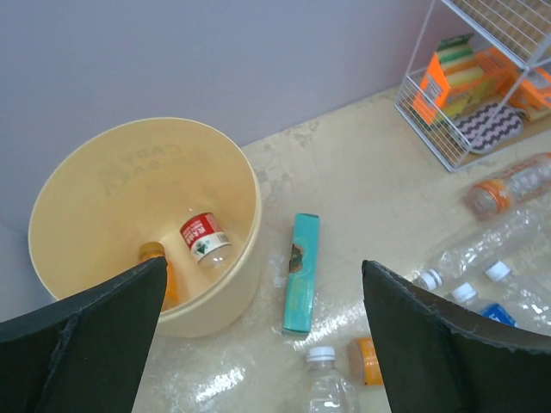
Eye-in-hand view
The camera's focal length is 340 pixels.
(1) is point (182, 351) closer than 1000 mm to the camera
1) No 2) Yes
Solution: 2
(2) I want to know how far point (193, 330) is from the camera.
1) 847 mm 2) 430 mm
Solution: 2
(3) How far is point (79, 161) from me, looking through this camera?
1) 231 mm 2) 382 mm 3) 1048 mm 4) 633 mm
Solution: 2
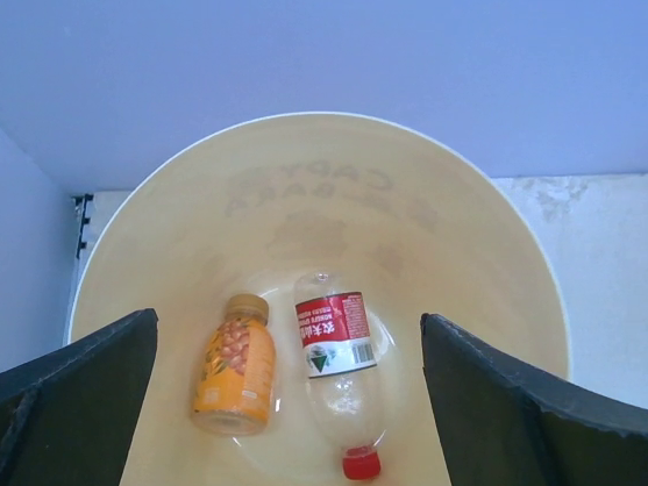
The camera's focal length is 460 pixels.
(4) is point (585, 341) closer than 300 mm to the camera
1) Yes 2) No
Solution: 2
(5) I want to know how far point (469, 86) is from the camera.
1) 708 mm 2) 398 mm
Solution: 2
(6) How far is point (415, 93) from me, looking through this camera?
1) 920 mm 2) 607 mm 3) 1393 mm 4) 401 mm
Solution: 4
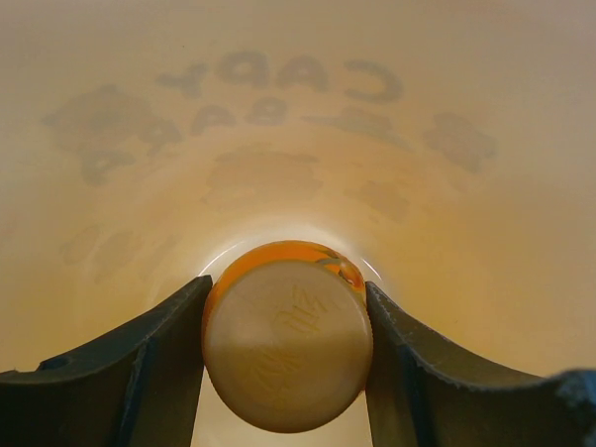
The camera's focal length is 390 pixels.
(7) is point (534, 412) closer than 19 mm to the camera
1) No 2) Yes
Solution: 1
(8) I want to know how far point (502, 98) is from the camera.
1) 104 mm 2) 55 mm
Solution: 1
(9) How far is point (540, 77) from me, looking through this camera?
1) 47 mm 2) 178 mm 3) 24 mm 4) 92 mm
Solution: 4
